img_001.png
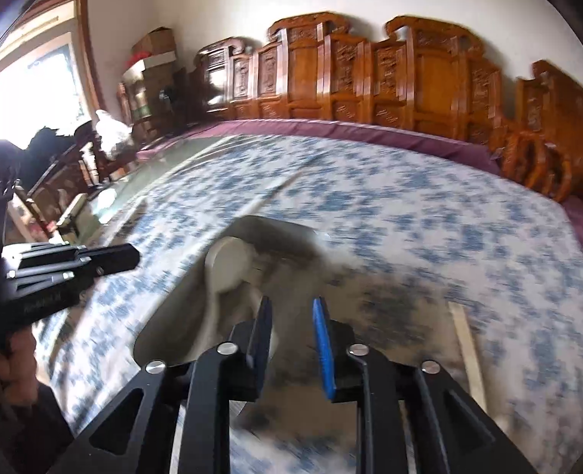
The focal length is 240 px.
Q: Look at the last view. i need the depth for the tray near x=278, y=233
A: 10.9 inches
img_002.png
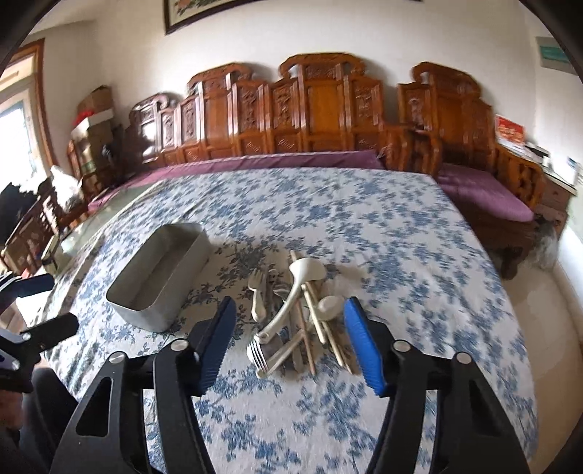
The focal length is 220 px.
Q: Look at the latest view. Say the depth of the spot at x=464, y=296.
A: 10.3 inches
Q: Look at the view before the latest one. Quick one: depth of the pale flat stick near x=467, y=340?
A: 6.9 inches
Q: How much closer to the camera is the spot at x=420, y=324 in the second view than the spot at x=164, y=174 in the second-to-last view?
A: 13.7 inches
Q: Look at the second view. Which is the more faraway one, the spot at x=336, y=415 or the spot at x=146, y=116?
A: the spot at x=146, y=116
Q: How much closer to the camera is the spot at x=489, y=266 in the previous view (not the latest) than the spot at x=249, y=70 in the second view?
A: 33.9 inches
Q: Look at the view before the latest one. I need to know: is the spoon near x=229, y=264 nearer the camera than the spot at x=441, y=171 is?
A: yep
